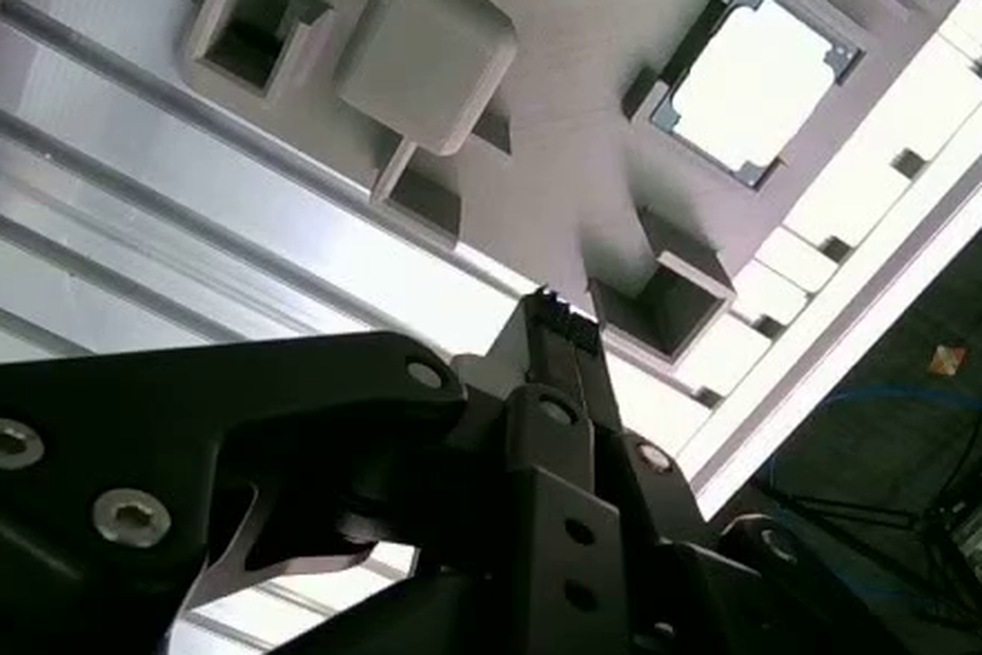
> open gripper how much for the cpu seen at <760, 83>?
Roughly 4.3cm.
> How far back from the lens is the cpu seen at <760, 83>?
I'd estimate 29.0cm.
